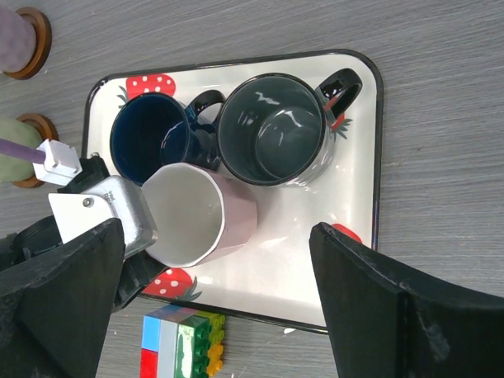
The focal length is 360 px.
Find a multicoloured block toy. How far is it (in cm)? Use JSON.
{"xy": [182, 331], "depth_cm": 33.3}
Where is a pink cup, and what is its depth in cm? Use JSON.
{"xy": [202, 205], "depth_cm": 34.4}
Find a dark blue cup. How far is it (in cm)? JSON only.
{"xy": [161, 137], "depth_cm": 40.1}
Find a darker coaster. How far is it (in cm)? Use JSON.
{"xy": [31, 15], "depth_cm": 52.6}
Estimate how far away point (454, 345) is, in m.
0.058
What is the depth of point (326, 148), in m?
0.289
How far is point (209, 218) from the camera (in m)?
0.350
